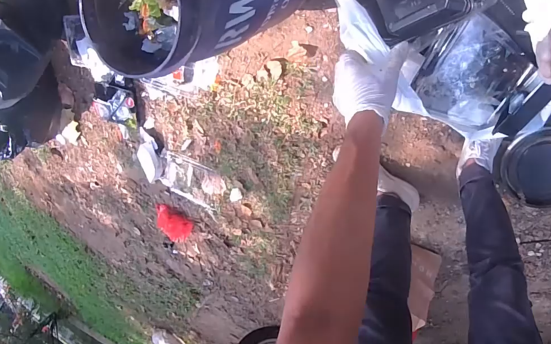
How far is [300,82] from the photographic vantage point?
991mm

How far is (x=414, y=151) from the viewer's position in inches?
37.80

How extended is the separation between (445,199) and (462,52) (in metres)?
0.657

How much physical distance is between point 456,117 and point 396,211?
0.361 m

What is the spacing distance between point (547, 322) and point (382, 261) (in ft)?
3.917

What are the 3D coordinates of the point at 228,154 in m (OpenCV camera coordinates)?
(-0.177, -0.067, 1.283)

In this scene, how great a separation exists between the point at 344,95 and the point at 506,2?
275mm

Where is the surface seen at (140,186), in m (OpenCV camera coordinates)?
(-0.732, 0.051, 1.764)

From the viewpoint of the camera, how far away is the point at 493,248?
21.98 inches

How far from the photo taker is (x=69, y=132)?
1.808m

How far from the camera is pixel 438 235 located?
1.098m

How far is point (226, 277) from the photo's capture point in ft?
6.363

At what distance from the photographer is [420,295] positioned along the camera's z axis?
0.969 metres

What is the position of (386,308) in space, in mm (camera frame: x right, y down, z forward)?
(209, 264, 606)

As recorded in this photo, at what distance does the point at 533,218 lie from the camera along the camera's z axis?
2.912 ft

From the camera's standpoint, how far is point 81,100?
157.7cm
